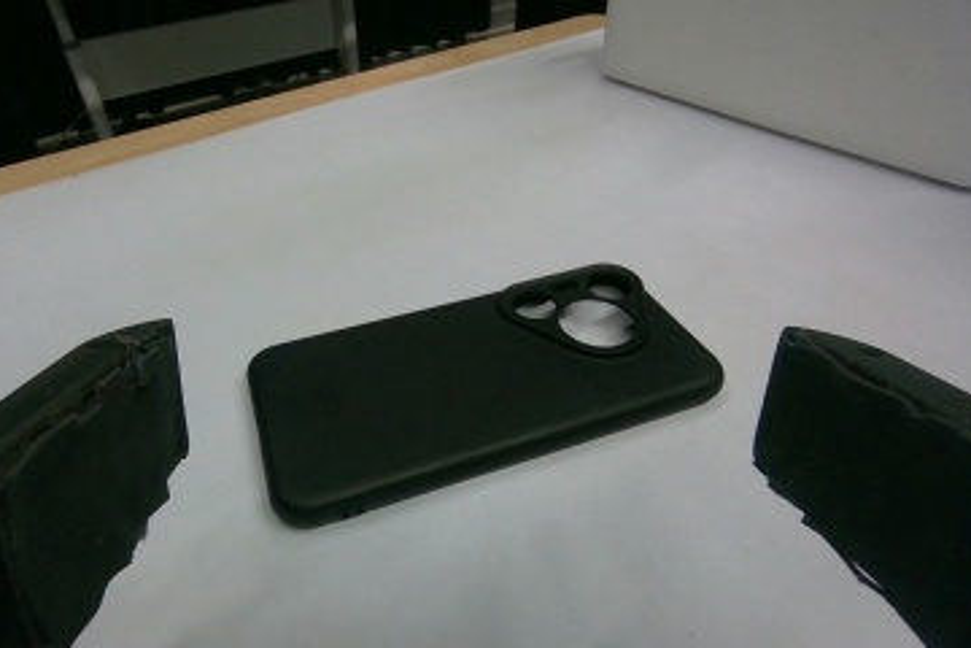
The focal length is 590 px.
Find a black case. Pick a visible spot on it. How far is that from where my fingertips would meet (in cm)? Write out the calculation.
Where the fingertips would meet: at (469, 358), depth ≈ 11.2 cm
Black case: at (478, 387), depth ≈ 20.2 cm
Ahead = object depth − fingertip depth = 20.2 − 11.2 = 9.0 cm
Right of the fingertips ≈ 1.2 cm
Down from the fingertips ≈ 1.5 cm
Total distance = √(ahead² + right² + down²) = √(9.0² + 1.2² + 1.5²) = 9.2 cm
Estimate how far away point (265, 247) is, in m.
0.292
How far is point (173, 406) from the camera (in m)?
0.089
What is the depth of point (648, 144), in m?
0.372
